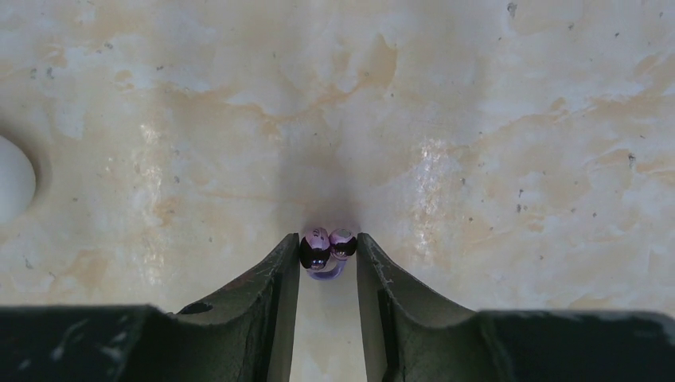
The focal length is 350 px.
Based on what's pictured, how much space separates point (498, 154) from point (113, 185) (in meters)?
0.171

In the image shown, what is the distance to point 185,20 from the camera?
0.457ft

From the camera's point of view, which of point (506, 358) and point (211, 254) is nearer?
point (506, 358)

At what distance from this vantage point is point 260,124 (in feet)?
0.483

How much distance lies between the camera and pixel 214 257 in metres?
0.159

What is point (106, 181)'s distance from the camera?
15.2 centimetres

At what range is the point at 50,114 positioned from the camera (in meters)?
0.146

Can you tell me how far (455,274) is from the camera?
0.160m

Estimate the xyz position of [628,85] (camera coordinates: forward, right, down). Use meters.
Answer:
(0.144, 0.123, -0.046)

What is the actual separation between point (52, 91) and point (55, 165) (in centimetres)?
3.1

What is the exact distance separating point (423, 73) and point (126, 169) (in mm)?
136

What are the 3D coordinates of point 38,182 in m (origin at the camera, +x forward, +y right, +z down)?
(0.152, -0.134, -0.005)

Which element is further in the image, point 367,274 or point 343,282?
point 343,282

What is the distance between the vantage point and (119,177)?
0.152m

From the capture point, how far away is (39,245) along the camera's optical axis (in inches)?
6.21

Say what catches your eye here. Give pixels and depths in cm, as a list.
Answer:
- purple earbud (327, 248): 14.5 cm

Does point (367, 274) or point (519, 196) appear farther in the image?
point (519, 196)

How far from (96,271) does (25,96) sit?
0.269 ft
